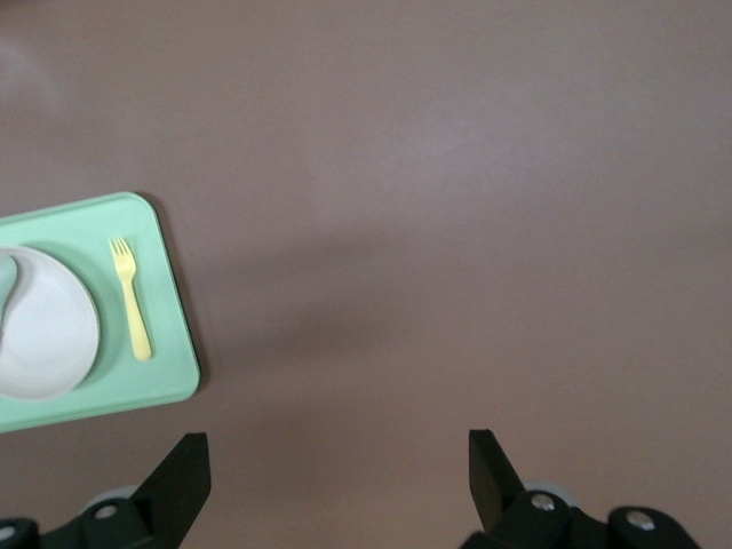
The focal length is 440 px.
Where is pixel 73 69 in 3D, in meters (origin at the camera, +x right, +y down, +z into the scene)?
(-0.340, -0.239, 0.506)

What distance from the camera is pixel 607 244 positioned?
511 millimetres

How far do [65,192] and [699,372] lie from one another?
0.799 metres

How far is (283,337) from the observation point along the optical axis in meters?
0.551

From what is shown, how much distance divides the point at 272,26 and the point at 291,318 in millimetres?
334

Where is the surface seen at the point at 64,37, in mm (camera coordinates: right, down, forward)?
(-347, -273, 500)

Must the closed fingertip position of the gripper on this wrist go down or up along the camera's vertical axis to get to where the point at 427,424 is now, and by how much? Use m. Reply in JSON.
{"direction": "down", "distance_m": 0.129}

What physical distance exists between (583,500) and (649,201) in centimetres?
38.4

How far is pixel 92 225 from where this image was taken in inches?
21.02

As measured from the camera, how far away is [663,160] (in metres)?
0.491

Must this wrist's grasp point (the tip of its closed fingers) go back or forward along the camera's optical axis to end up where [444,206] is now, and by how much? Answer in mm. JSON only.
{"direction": "forward", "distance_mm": 349}

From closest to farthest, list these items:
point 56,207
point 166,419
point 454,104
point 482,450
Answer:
point 482,450
point 454,104
point 56,207
point 166,419

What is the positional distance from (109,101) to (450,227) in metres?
0.423

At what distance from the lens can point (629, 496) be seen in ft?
1.854

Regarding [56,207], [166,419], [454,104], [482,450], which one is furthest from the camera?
[166,419]

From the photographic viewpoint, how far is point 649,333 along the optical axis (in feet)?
1.728

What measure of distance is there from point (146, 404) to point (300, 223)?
31.3cm

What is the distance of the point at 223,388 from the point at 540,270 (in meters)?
0.419

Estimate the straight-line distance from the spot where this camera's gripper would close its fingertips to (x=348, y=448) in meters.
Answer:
0.442

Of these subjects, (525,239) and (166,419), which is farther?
(166,419)

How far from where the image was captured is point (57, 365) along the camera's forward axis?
56.5cm

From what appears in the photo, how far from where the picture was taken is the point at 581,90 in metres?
0.483

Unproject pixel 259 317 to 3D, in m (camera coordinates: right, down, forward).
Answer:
(-0.136, 0.051, 0.547)

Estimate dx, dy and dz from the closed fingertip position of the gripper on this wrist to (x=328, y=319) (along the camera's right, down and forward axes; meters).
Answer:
(-0.038, -0.007, 0.380)

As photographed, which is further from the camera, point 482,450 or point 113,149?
point 113,149

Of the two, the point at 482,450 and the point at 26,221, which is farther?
the point at 26,221

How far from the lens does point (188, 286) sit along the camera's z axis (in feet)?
1.788
